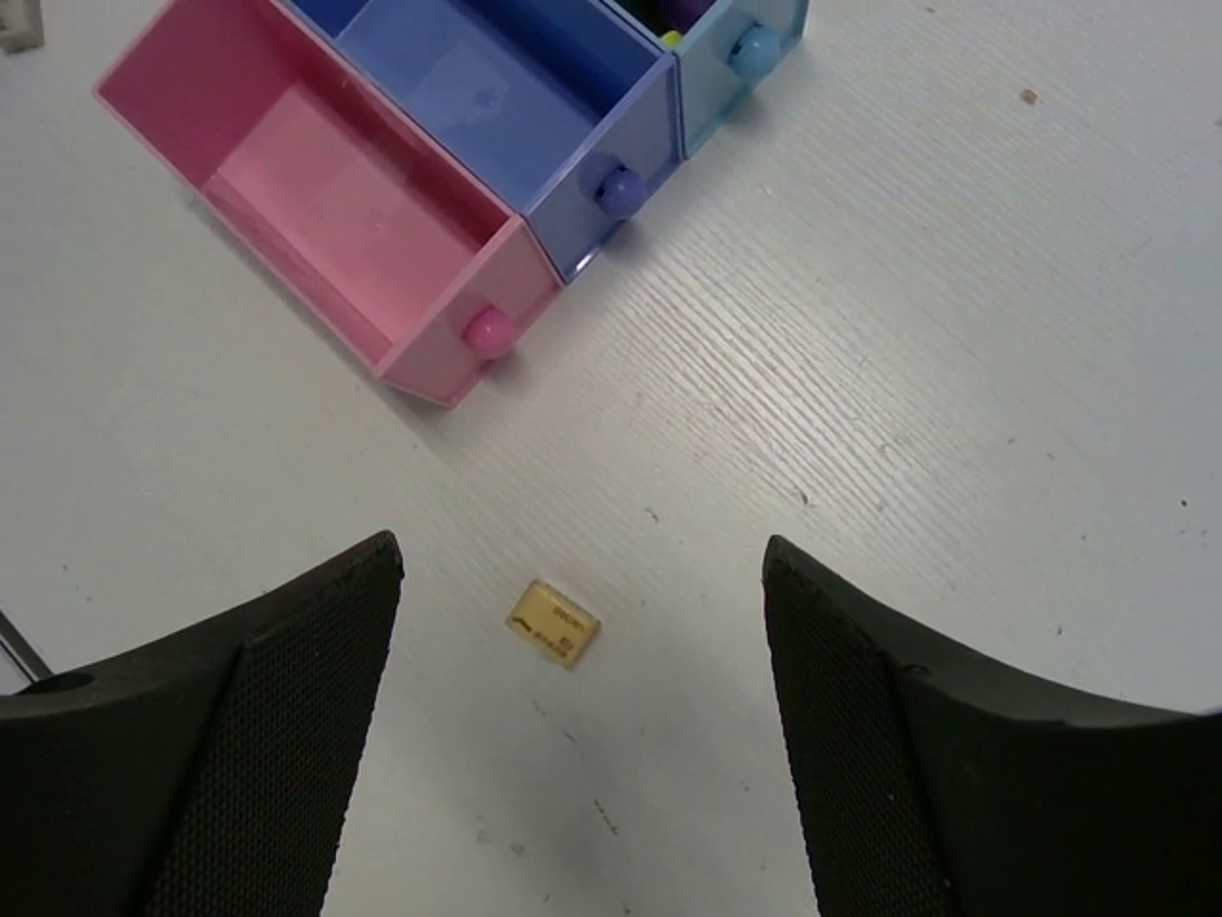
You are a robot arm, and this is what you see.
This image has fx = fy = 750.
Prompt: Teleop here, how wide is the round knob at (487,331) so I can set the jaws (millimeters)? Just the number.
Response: 18

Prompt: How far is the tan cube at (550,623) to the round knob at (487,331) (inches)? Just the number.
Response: 4.7

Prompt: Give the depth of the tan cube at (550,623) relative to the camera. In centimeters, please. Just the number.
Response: 30.4

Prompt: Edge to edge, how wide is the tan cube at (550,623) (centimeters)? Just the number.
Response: 2.2

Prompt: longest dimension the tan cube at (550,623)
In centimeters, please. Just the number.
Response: 3.3

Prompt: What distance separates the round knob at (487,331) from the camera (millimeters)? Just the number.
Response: 285

